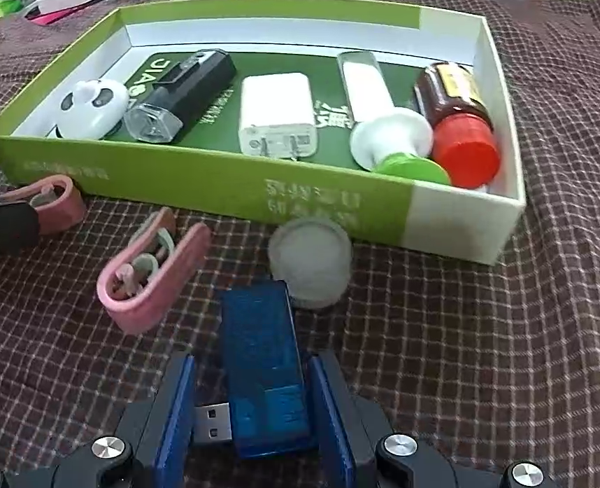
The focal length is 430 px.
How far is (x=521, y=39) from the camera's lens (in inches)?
10.07

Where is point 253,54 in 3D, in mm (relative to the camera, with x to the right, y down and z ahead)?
(-26, -117, 249)

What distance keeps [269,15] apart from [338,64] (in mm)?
59

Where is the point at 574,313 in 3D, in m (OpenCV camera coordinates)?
(0.092, 0.022, 0.121)

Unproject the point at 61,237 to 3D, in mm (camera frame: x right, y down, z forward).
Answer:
(-104, -3, 168)

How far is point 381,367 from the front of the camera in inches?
5.07

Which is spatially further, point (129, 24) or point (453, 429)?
point (129, 24)

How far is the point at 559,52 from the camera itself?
25.0 centimetres

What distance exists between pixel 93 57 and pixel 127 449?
0.835ft

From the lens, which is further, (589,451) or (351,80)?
(351,80)

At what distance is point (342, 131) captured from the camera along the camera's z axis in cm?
19.7

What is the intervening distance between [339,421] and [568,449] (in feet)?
0.255

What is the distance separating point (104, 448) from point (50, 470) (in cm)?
1.3

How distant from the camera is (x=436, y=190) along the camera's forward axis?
5.12 inches

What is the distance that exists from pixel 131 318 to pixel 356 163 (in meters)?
0.110

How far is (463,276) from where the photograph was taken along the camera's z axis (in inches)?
5.85

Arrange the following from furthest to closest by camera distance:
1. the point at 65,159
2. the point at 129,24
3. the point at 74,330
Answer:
the point at 129,24
the point at 65,159
the point at 74,330

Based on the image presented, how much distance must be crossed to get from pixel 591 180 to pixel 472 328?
0.121 meters

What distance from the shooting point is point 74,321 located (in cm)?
14.3

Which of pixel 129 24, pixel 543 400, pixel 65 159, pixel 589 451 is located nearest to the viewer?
pixel 589 451

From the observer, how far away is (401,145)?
15.5cm

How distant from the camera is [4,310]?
5.77 inches

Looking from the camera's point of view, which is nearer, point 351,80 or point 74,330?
point 74,330
